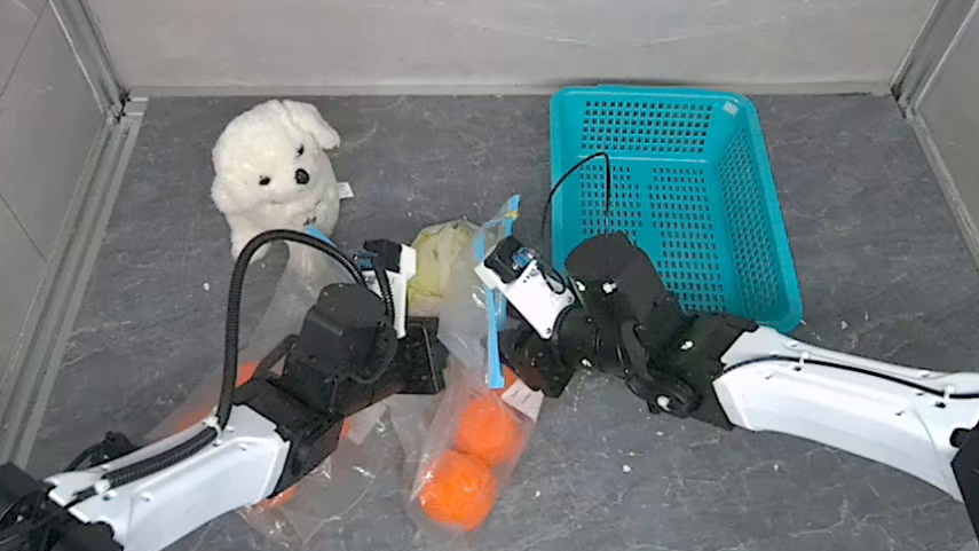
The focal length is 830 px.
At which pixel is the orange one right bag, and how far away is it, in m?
(483, 432), 0.839 m
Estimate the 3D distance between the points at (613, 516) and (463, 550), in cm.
15.7
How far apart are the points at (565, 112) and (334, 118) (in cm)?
34.6
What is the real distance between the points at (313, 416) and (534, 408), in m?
0.267
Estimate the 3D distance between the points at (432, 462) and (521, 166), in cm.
44.7
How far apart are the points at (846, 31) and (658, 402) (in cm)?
77.7
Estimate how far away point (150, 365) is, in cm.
96.6
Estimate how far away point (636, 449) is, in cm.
89.5
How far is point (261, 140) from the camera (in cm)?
90.2
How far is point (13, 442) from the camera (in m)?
0.922
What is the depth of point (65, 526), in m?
0.463
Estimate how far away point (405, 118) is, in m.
1.199
